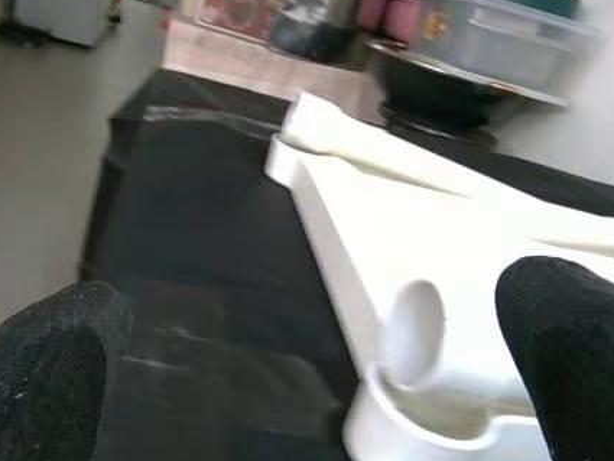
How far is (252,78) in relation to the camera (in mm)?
1269

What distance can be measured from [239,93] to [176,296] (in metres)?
0.52

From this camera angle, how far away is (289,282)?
370mm

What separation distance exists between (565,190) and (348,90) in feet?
1.95

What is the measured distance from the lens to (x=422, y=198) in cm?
50.8

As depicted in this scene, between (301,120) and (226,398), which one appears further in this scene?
(301,120)

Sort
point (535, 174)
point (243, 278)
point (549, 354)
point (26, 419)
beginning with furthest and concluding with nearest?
point (535, 174), point (243, 278), point (549, 354), point (26, 419)

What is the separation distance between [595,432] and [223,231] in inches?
13.39

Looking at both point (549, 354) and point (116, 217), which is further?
point (116, 217)

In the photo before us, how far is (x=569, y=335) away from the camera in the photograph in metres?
0.08

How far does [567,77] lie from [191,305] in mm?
1025

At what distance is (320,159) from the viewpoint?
0.51 meters

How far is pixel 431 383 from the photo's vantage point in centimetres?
23.4

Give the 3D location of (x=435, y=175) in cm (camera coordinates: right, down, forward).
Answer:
(11.5, -4.9, 53.7)

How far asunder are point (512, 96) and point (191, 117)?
69.8 cm

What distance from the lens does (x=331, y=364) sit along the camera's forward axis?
1.014 feet

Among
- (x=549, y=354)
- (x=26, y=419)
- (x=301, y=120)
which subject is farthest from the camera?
(x=301, y=120)

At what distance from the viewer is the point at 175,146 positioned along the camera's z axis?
527mm

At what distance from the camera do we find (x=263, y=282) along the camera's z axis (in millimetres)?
358

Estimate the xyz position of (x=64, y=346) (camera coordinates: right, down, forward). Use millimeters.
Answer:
(-32, 15, 75)

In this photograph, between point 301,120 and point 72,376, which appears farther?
point 301,120

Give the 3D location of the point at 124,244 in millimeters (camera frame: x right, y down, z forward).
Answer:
(-110, 9, 350)

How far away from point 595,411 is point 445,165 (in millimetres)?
481
